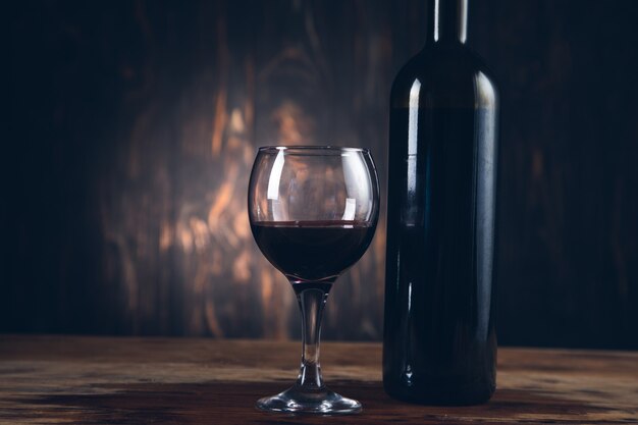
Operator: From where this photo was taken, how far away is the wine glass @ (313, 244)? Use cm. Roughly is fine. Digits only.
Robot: 80
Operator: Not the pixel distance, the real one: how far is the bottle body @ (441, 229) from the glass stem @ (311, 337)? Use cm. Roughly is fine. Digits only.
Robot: 11
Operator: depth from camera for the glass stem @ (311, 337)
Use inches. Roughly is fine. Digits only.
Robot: 32
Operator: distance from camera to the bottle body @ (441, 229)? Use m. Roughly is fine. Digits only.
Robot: 0.81
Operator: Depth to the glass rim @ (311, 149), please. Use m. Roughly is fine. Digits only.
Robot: 0.80
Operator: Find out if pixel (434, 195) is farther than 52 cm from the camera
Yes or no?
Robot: Yes
